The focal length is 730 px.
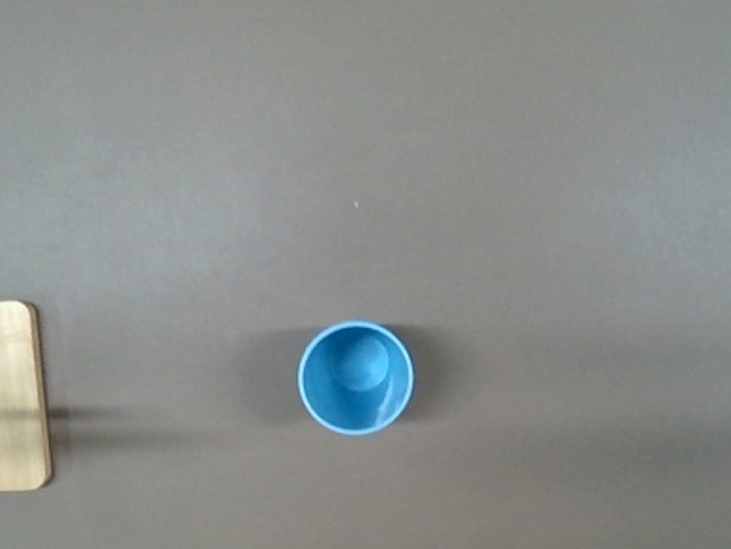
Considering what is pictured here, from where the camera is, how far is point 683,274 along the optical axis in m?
0.60

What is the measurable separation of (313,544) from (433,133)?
35.7 cm

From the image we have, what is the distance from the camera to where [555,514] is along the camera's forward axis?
1.963 ft

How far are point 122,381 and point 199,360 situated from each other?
6.8cm

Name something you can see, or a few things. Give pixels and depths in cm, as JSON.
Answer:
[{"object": "cup", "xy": [357, 381], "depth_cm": 59.5}]

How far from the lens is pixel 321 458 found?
1.969ft

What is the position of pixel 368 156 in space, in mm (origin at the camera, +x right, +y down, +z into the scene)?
(2, -95, 603)

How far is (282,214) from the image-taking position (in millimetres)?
603

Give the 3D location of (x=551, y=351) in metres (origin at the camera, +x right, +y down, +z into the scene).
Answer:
(0.154, 0.064, 0.601)

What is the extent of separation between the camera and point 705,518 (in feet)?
1.96

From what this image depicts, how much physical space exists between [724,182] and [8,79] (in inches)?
23.28

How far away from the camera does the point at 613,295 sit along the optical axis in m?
0.60

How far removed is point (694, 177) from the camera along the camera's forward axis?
602 mm

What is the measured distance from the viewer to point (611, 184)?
60.2 cm

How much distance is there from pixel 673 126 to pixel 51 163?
50.9cm
